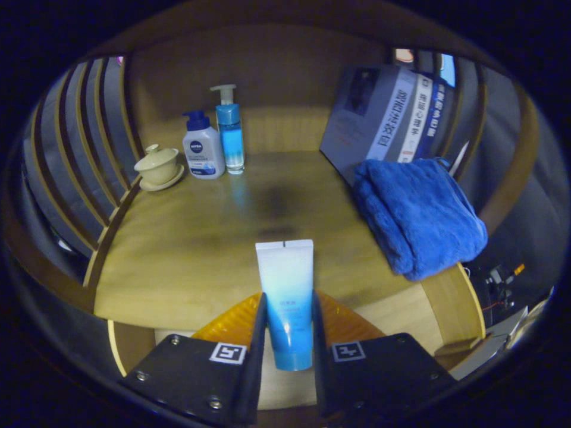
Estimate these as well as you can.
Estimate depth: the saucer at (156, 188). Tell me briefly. It's roughly 27.8cm from the lens.
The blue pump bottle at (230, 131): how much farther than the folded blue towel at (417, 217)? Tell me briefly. That's about 10.5cm.
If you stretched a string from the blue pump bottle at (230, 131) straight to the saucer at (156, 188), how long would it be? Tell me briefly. About 16.5cm.
